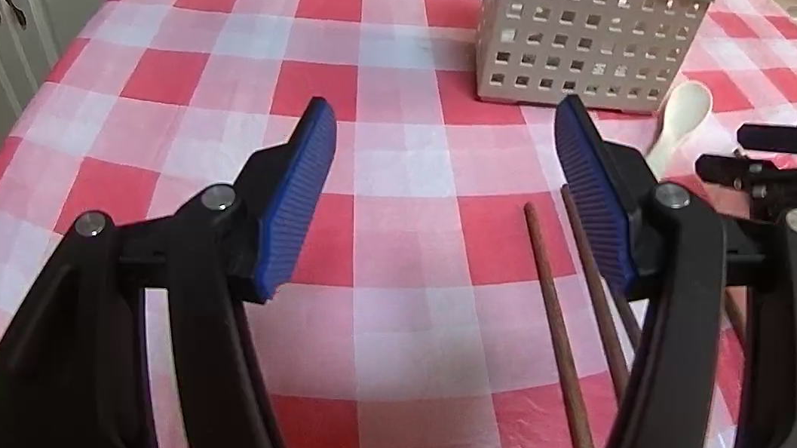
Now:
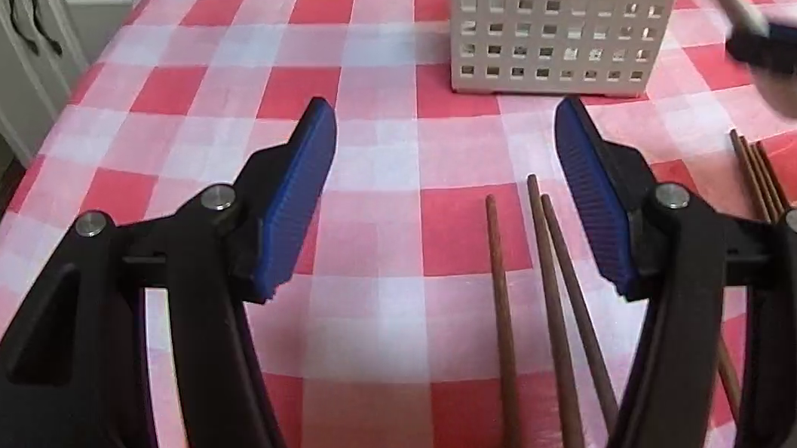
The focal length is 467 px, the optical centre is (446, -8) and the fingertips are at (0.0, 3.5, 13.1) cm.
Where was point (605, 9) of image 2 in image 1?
[639, 27]
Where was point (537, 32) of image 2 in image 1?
[573, 45]
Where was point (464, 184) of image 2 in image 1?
[489, 193]
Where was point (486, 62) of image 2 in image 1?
[518, 71]
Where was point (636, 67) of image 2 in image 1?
[654, 85]
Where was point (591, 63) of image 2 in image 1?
[616, 79]
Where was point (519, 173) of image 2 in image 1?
[550, 183]
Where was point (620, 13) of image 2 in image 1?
[651, 33]
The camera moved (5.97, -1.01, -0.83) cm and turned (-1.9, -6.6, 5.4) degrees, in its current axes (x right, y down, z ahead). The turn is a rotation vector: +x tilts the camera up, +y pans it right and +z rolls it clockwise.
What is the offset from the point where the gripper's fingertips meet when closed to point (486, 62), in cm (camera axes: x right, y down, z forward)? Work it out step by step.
Same point in image 1: (518, 71)
Lens distortion: small
Corrected for the turn = (518, 71) rotated by (1.9, 6.6, -5.4) degrees = (580, 47)
Parallax in x = 580 - 486 = 94 px
Pixels from centre = 580 - 446 = 134 px
Depth = (focal length * move right - pixels from centre * move ahead) / parallax = (467 * 5.97 - 134 * (-0.83)) / 94 = (2787.99 - (-111.22)) / 94 = 2899.21 / 94 = 30.8 cm
Right of the camera = (x - centre x) * depth / focal length = (486 - 446) * 30.8 / 467 = 2.6 cm
Down from the camera = (y - centre y) * depth / focal length = (62 - (-8)) * 30.8 / 467 = 4.6 cm
Offset = (right, down, depth) - fingertips = (2.6, 4.6, 30.8) - (0.0, 3.5, 13.1) = (2.6, 1.1, 17.7) cm
Would the fingertips close on that exact spot? no
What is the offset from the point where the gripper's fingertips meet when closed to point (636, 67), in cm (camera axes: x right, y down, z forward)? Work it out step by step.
Same point in image 1: (654, 85)
Lens distortion: too large to triangulate
Depth by eye: about 29.6 cm
Right of the camera: about 12.9 cm
Down from the camera: about 5.1 cm
Offset = (right, down, depth) - fingertips = (12.9, 5.1, 29.6) - (0.0, 3.5, 13.1) = (12.9, 1.6, 16.5) cm
Would the fingertips close on that exact spot? no
